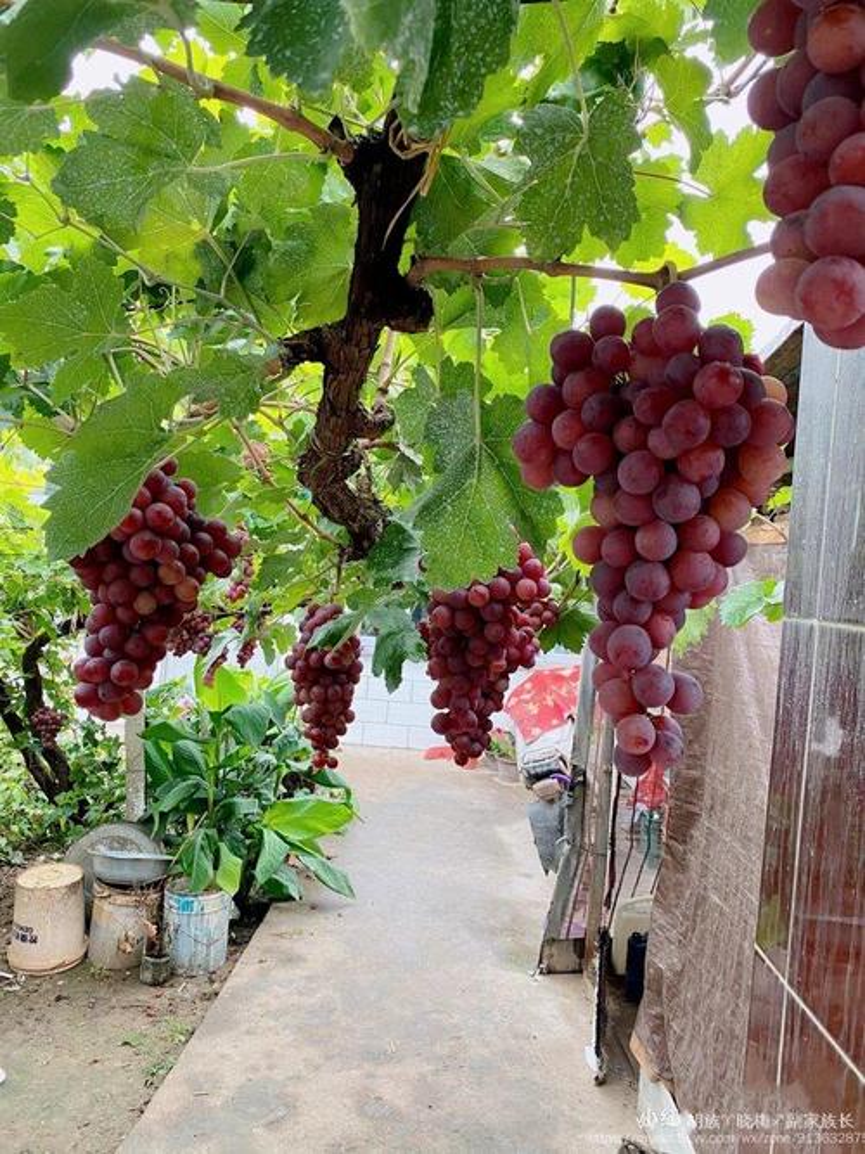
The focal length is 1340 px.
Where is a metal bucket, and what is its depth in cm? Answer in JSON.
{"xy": [196, 929], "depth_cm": 423.1}
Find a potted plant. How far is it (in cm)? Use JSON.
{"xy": [237, 810], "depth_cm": 475.5}
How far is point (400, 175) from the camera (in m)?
1.775
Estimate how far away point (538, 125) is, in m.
1.727
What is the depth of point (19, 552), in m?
3.942
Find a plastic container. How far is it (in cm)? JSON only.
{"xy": [49, 919], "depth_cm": 409.7}
